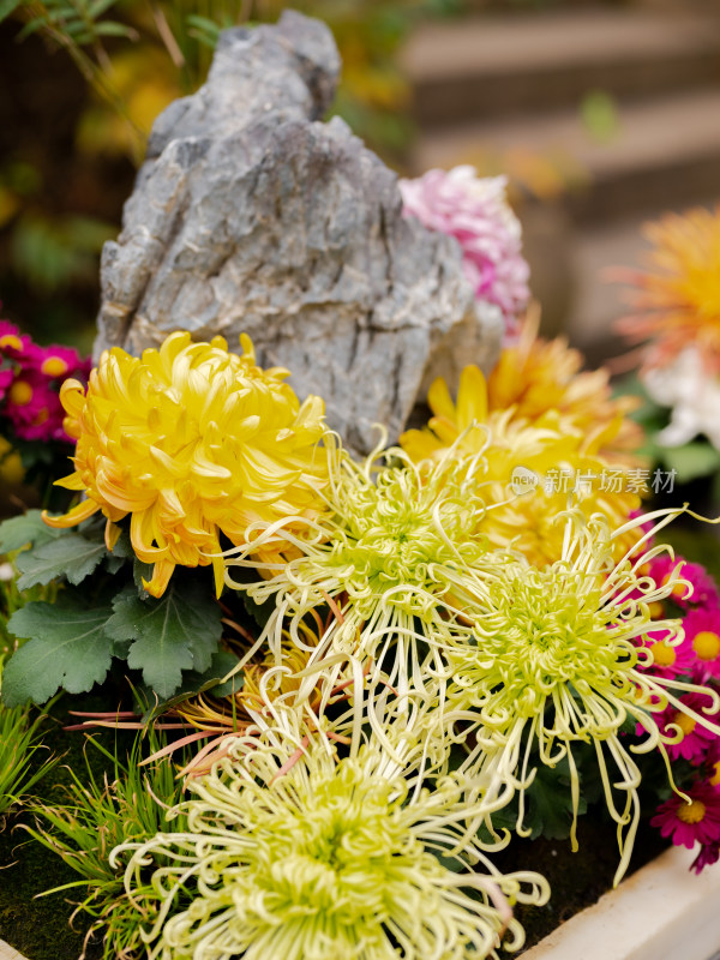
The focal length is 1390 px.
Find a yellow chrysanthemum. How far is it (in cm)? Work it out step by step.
Location: (191, 451)
Edge pixels: (76, 451), (323, 454)
Apparent size = √((323 − 76)² + (454 − 451)²) = 247 px
Physical size ≈ 10.7 cm
Distance from the camera = focal length × physical size / apparent size = 1390 × 10.7 / 247 = 60.2 cm
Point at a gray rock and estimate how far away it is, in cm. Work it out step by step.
Location: (291, 239)
Edge pixels: (172, 106), (417, 397)
Apparent size = √((417 − 172)² + (397 − 106)²) = 380 px
Physical size ≈ 19.6 cm
Distance from the camera = focal length × physical size / apparent size = 1390 × 19.6 / 380 = 71.7 cm
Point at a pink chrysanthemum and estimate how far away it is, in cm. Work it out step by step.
Location: (475, 233)
Edge pixels: (433, 171), (526, 306)
Apparent size = √((526 − 433)² + (306 − 171)²) = 164 px
Physical size ≈ 9.7 cm
Distance from the camera = focal length × physical size / apparent size = 1390 × 9.7 / 164 = 82.2 cm
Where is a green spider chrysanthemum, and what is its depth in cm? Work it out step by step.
Location: (379, 567)
Edge pixels: (276, 653), (480, 468)
Apparent size = √((480 − 276)² + (653 − 468)²) = 275 px
Physical size ≈ 12.3 cm
Distance from the camera = focal length × physical size / apparent size = 1390 × 12.3 / 275 = 62.2 cm
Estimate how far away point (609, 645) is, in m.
0.59
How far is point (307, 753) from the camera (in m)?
0.58
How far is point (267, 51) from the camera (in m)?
0.76
